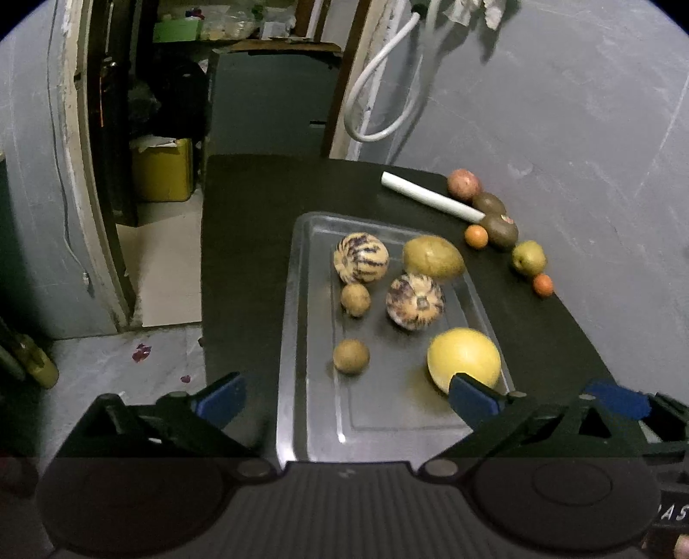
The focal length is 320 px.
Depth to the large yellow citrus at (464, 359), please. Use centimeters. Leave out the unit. 22.8
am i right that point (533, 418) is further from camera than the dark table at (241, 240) No.
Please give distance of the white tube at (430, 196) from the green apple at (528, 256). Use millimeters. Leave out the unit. 181
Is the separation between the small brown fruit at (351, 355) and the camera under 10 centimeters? No.
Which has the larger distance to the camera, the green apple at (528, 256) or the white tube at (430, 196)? white tube
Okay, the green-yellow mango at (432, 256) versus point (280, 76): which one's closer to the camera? green-yellow mango at (432, 256)
